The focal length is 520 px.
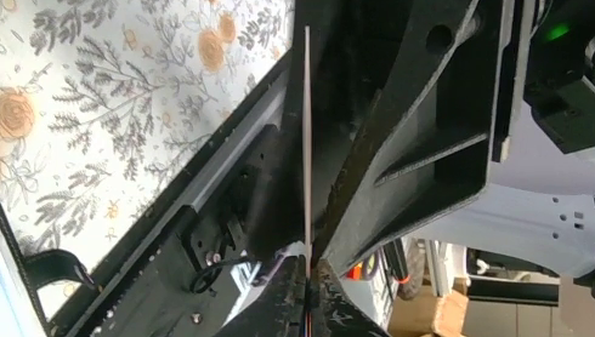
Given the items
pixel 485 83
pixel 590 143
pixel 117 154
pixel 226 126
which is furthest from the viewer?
pixel 226 126

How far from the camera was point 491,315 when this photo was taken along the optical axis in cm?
495.1

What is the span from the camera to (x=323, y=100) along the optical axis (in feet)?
0.55

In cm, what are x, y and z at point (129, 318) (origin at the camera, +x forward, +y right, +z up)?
(38.3, -12.4, -11.1)

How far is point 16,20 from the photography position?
1.037 feet

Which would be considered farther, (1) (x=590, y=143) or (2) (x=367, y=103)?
(1) (x=590, y=143)

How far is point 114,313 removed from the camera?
14.65 inches

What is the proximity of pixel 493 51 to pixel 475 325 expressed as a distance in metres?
5.25

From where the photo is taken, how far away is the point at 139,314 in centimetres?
39.3

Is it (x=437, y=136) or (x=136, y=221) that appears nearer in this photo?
(x=437, y=136)

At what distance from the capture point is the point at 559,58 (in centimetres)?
24.9

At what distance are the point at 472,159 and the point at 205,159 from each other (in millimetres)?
336

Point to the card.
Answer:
[306,148]

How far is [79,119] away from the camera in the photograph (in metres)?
0.35

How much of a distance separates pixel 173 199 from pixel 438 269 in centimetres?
115.4

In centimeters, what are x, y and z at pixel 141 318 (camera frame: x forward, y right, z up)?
(39.5, -11.9, -11.5)

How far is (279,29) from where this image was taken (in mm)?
630

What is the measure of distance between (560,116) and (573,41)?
0.04m
